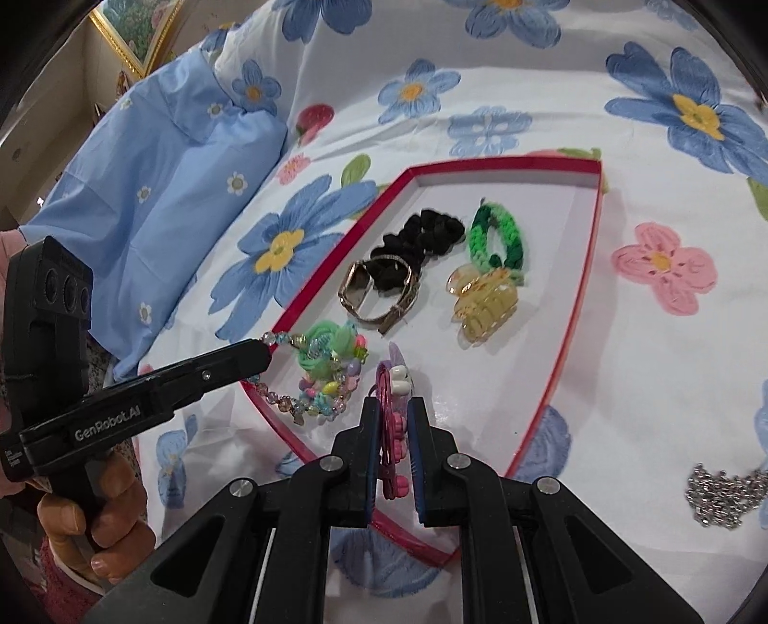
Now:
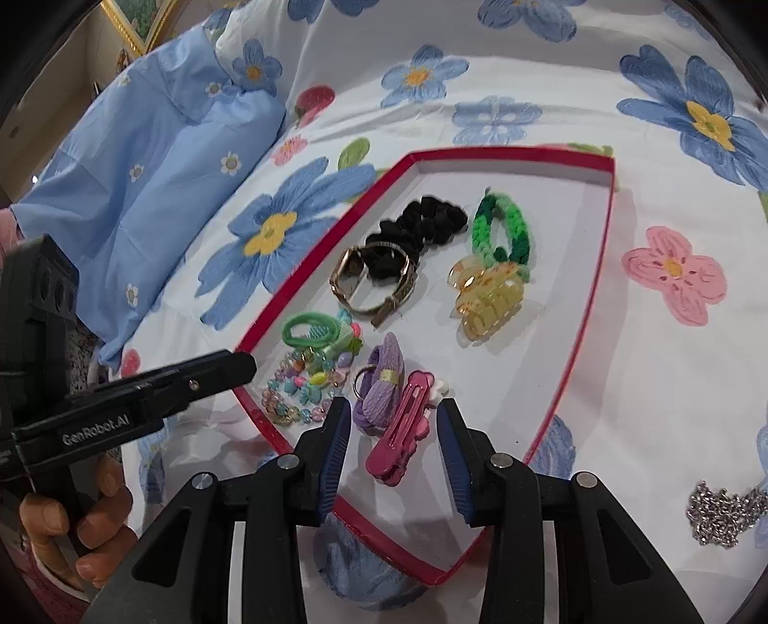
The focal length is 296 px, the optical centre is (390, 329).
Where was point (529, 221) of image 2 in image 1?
[522, 228]
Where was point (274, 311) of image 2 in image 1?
[286, 323]
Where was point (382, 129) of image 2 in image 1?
[381, 145]
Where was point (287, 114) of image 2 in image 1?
[288, 133]
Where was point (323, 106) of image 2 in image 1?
[323, 124]
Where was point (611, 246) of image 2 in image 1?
[601, 245]
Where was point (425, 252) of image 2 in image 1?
[426, 262]
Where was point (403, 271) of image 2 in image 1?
[406, 282]
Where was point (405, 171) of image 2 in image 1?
[405, 185]
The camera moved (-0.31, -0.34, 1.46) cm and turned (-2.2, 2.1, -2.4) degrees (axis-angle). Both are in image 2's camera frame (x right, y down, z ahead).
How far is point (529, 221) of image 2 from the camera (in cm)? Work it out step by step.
Match in image 1: (522, 228)
Lens distortion: too large to triangulate
Depth ≈ 18.9 cm
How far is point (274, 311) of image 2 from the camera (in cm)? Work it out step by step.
Match in image 1: (286, 323)
Lens distortion: small
With the camera's turn undone = (286, 323) rotated by (2.2, -2.1, 2.4) degrees = (274, 307)
Shift in y = 307 − 311 = -4 px, too small to triangulate
Depth ≈ 23.0 cm
